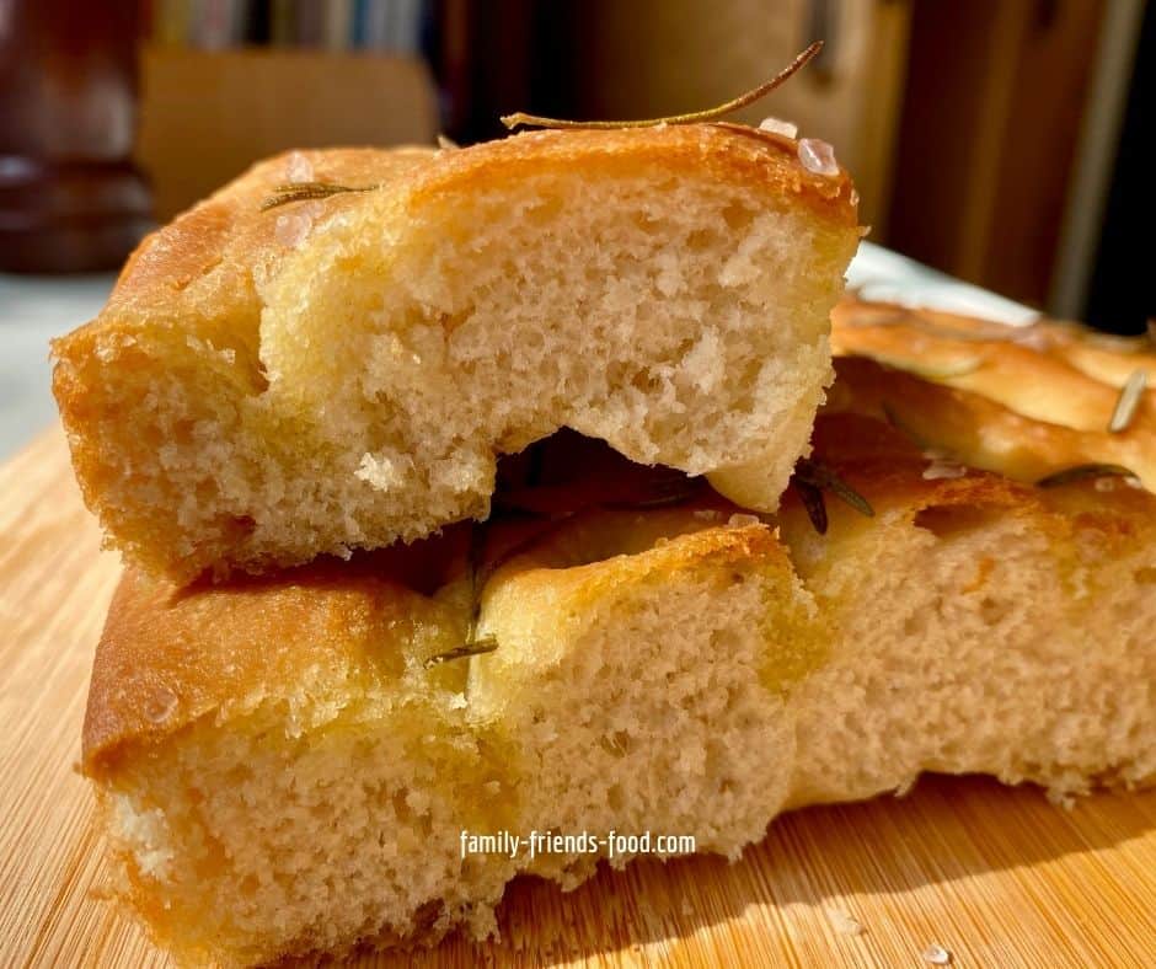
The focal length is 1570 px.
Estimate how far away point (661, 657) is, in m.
0.139
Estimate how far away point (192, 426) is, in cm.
13.7
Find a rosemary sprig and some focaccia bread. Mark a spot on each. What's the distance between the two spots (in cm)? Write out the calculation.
Rosemary sprig: at (672, 119), depth ≈ 14.1 cm
Focaccia bread: at (454, 333), depth ≈ 13.6 cm
Offset across the image ≈ 2.8 cm
Depth offset = 14.1 - 13.6 = 0.5 cm
Distance = √(offset across the image² + depth offset²) = √(2.8² + 0.5²) = 2.8 cm
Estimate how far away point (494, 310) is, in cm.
13.5
